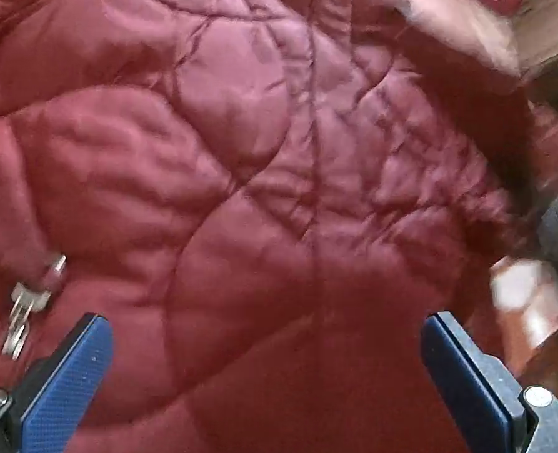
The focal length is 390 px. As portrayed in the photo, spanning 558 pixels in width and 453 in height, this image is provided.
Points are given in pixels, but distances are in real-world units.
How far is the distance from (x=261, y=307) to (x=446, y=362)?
110 mm

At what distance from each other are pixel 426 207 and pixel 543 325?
38.9 cm

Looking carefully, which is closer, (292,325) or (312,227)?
(292,325)

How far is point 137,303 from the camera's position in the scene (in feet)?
0.500

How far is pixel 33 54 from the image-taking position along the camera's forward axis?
0.144m

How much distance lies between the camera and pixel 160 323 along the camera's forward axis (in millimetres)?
156

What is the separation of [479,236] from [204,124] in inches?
10.64

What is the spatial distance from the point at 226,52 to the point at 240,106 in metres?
0.038

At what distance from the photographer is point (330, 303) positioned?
21.6 centimetres

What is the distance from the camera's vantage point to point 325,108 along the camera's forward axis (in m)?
0.269

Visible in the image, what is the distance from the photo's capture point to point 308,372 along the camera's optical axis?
0.633 feet

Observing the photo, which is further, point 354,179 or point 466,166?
point 466,166

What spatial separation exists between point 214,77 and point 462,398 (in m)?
0.197

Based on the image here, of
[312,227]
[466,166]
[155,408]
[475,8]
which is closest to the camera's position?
[155,408]

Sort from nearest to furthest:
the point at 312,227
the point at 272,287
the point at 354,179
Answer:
the point at 272,287 < the point at 312,227 < the point at 354,179

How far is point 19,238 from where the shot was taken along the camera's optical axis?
0.421 feet

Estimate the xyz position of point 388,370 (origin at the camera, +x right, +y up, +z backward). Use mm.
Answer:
(70, -91, -225)

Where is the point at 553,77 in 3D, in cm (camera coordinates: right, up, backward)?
(148.7, 77.0, -157.1)

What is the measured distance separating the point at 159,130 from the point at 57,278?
0.281 feet

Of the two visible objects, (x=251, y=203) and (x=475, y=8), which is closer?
(x=251, y=203)

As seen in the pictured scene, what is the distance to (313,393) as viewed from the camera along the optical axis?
0.624 ft

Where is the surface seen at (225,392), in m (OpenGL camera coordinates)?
(-0.024, -0.076, -0.164)

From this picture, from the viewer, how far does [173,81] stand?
0.189m
